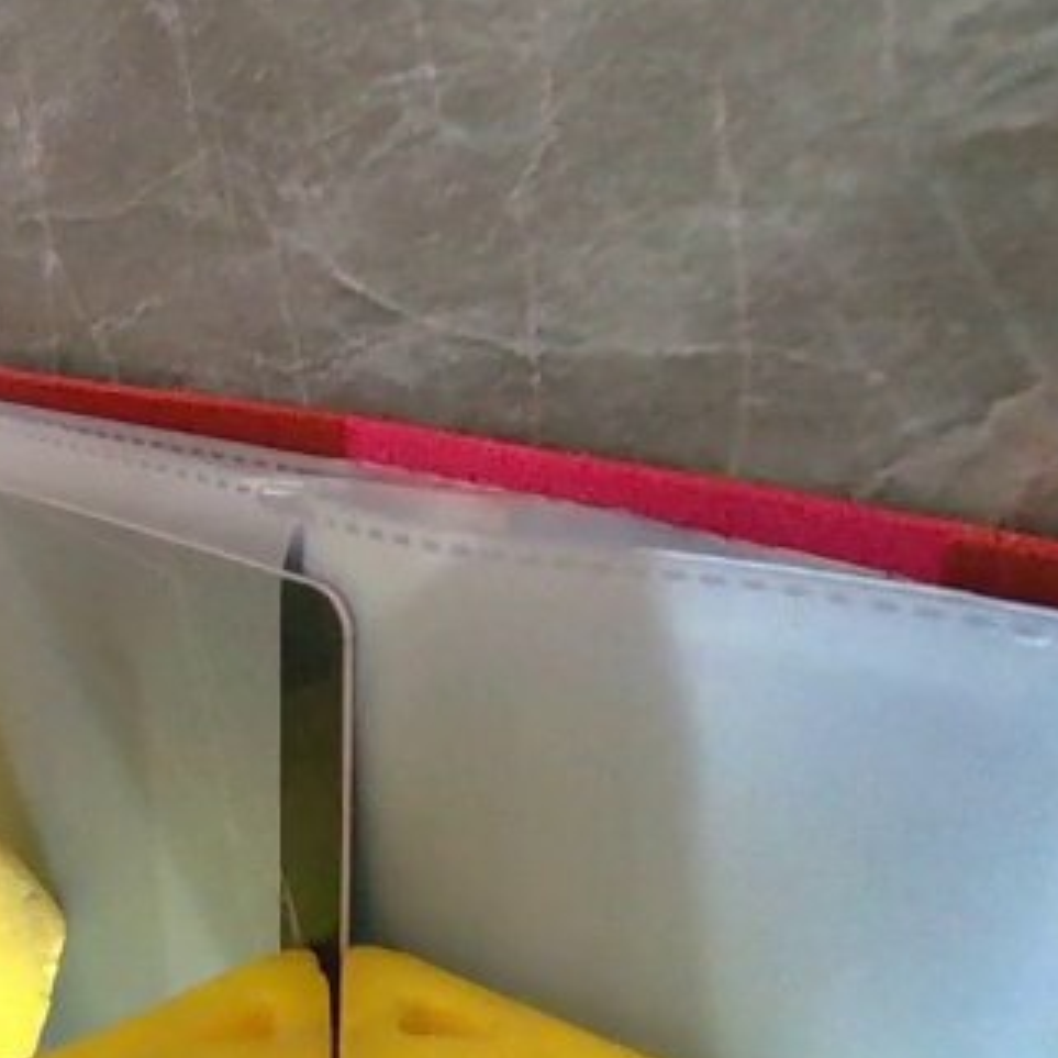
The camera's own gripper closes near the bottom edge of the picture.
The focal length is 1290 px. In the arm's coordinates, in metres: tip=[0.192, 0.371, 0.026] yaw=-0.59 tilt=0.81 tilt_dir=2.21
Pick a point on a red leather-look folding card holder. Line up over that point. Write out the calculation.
Red leather-look folding card holder: pixel (594, 499)
Where the gripper would land: (432, 969)
Gap right in the image ≈ 0.015 m
Gap up in the image ≈ 0.039 m
Image right, in the arm's axes = (cos(yaw), sin(yaw)) = (cos(-0.59), sin(-0.59)) = (0.831, -0.556)
Image up, in the arm's axes = (-sin(yaw), cos(yaw)) = (0.556, 0.831)
Move = gap right * image right + gap up * image up = 0.015 * (0.831, -0.556) + 0.039 * (0.556, 0.831) = (0.034, 0.024) m
Goal = tip + move = (0.192, 0.371) + (0.034, 0.024) = (0.226, 0.395) m
Length of the move = sqrt(0.034^2 + 0.024^2) = 0.042 m
Lined up already (within 0.02 m)? 0.042 >= 0.02, so no
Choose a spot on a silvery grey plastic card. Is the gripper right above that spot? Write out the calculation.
Silvery grey plastic card: pixel (113, 746)
Where the gripper would land: (432, 969)
Gap right in the image ≈ -0.023 m
Gap up in the image ≈ 0.016 m
Image right, in the arm's axes = (cos(yaw), sin(yaw)) = (cos(-0.59), sin(-0.59)) = (0.831, -0.556)
Image up, in the arm's axes = (-sin(yaw), cos(yaw)) = (0.556, 0.831)
Move = gap right * image right + gap up * image up = -0.023 * (0.831, -0.556) + 0.016 * (0.556, 0.831) = (-0.010, 0.026) m
Goal = tip + move = (0.192, 0.371) + (-0.010, 0.026) = (0.182, 0.397) m
Length of the move = sqrt((-0.010)^2 + 0.026^2) = 0.028 m
Lined up (within 0.02 m)? 0.028 >= 0.02, so no
